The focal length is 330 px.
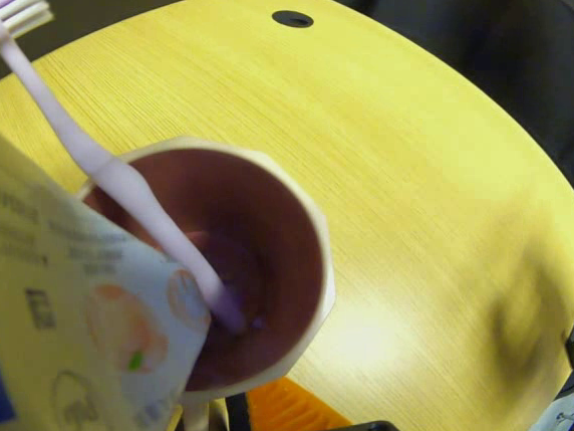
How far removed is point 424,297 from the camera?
21.3cm

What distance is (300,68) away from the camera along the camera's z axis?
0.930 ft

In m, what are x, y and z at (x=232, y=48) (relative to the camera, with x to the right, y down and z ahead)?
(-0.044, -0.188, 0.278)

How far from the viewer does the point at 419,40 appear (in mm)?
566

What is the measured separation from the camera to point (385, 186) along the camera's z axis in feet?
0.80

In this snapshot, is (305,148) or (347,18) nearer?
(305,148)

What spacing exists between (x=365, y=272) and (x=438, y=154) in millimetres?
156

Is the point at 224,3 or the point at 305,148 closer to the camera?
the point at 305,148

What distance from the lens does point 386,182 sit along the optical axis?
9.67 inches

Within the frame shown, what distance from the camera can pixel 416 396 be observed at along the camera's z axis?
182mm

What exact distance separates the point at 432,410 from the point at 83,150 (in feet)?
0.90

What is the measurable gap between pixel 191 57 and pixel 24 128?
6.70 inches

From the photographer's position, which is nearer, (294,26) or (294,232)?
(294,232)

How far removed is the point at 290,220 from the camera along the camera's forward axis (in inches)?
3.94

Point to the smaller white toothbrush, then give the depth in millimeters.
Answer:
(90, 157), 78 millimeters

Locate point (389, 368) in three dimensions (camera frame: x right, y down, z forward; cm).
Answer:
(7.6, 11.2, 18.6)

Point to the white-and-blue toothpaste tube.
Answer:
(1, 317)

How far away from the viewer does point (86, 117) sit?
0.687 feet

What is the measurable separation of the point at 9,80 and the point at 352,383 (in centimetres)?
42.2
